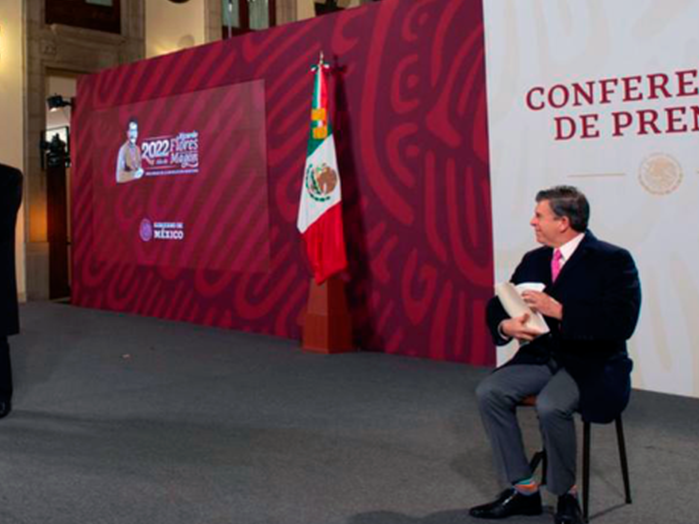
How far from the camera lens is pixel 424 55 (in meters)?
5.67

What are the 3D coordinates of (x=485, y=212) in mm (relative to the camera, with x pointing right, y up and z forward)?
(888, 329, 5384)

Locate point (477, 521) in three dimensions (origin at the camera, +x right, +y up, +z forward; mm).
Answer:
(400, -822, 2592)

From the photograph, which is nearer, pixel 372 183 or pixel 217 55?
pixel 372 183

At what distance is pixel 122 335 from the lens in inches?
259

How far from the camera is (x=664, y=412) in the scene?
4215mm

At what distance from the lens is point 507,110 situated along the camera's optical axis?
5.23m

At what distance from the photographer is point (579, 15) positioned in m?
4.89

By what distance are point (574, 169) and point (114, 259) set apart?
16.8 feet

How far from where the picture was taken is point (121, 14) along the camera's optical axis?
33.3ft

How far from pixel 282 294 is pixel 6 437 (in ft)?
11.0

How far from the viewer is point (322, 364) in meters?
5.40

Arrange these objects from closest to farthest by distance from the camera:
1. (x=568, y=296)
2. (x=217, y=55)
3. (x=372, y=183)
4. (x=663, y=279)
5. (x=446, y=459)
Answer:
(x=568, y=296) → (x=446, y=459) → (x=663, y=279) → (x=372, y=183) → (x=217, y=55)

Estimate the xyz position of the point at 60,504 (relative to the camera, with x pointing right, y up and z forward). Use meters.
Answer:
(-0.98, -0.83, 2.62)

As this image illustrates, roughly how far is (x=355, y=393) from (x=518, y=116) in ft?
6.77

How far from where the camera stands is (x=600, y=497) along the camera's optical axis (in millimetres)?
2865

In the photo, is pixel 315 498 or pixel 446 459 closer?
pixel 315 498

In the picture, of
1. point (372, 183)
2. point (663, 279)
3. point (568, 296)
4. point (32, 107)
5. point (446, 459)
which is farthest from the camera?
point (32, 107)

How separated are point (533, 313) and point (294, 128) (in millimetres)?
4300

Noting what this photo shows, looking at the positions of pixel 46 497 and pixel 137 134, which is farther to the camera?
pixel 137 134

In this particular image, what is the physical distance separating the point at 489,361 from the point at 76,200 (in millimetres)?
5450

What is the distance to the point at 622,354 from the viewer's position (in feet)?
8.40

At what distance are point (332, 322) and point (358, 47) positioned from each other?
6.86 feet
